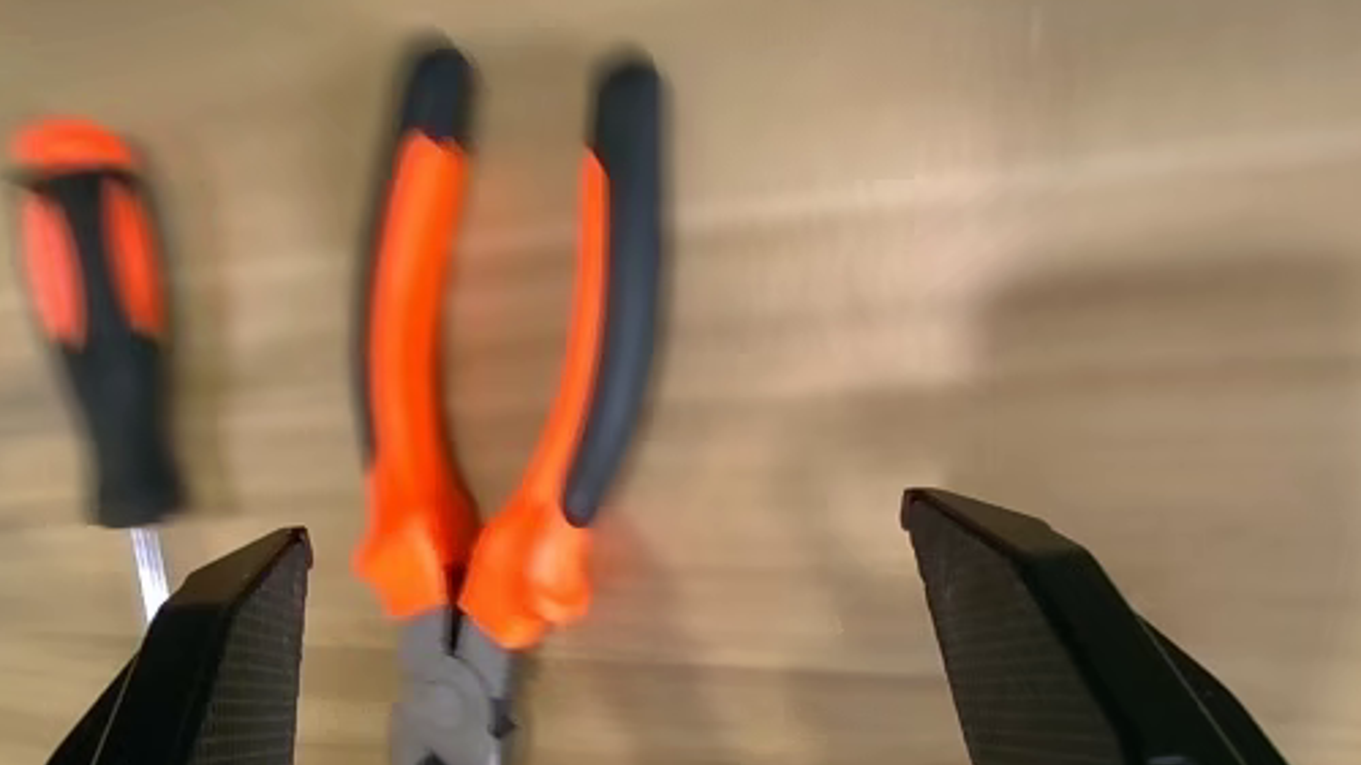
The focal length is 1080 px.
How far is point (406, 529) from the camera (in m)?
0.207
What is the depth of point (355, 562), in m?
0.227
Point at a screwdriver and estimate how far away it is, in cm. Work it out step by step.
Pixel: (91, 246)
Edges: (72, 117), (127, 530)
Size in the image = sqrt((127 - 72)^2 + (530 - 117)^2) = 417 px
Real size ≈ 9.3 cm
Depth = focal length * real size / size in the image = 1080 * 9.3 / 417 = 24.1 cm
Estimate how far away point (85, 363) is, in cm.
23.8
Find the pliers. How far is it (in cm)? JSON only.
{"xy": [472, 592], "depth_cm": 20.5}
